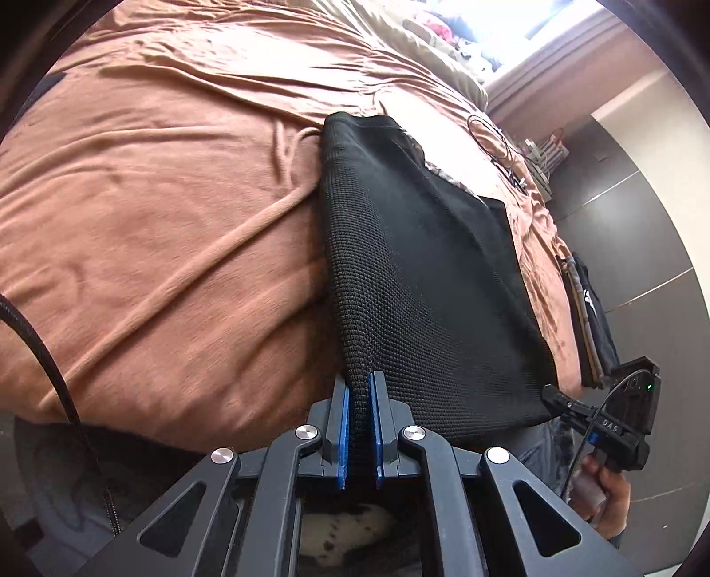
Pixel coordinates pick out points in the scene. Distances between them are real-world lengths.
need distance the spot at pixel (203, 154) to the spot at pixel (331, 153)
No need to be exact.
approx. 102 mm

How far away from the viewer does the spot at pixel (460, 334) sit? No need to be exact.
approx. 192 mm

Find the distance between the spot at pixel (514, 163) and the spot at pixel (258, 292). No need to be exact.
approx. 937 mm

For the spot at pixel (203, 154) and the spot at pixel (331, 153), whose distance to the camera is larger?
the spot at pixel (331, 153)

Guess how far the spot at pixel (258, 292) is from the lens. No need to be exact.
approx. 147 mm

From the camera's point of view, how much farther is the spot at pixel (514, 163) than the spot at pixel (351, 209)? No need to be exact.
approx. 542 mm

